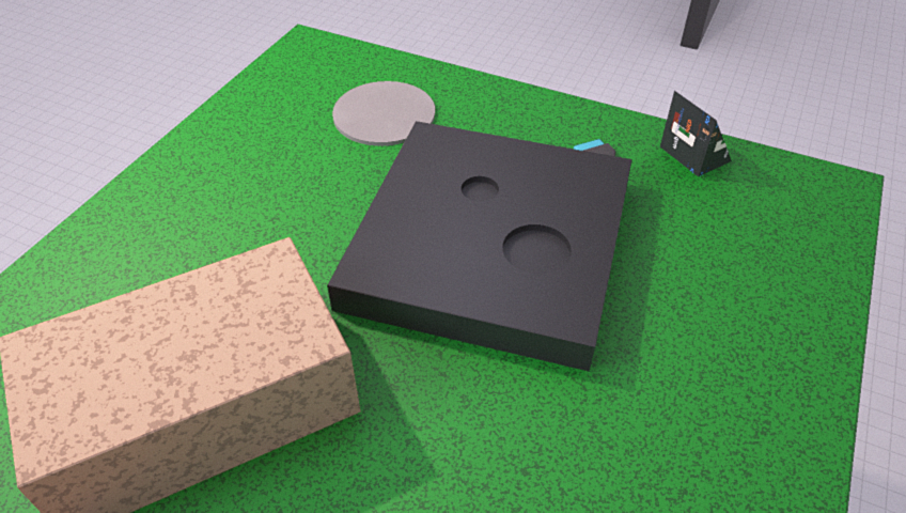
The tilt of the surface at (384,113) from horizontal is 0 deg.
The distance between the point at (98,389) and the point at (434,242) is 225 millimetres.
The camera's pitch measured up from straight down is 43 deg.
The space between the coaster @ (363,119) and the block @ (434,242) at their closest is 10 millimetres.
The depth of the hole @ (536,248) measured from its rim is 6 millimetres.
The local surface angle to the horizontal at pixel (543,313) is 0 deg.
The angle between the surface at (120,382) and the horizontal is 0 deg.
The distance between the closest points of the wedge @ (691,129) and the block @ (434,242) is 56 millimetres.
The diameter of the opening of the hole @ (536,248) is 47 millimetres.
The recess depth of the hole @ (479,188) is 6 millimetres.
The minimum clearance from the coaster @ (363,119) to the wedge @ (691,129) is 194 millimetres.
